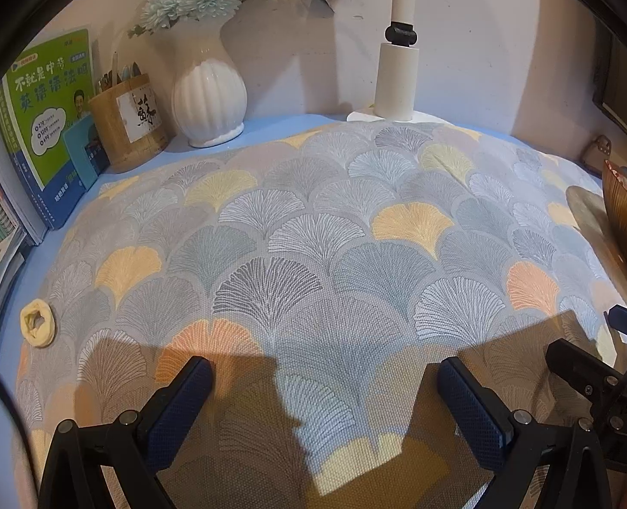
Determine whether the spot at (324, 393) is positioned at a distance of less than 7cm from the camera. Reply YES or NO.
NO
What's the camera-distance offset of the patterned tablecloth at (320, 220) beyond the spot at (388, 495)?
Around 10.2cm
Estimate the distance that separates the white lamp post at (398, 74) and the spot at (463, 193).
Around 17.0cm
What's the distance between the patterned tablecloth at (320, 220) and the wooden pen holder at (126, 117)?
Around 29.1cm
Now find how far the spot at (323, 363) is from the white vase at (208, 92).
Around 28.4cm
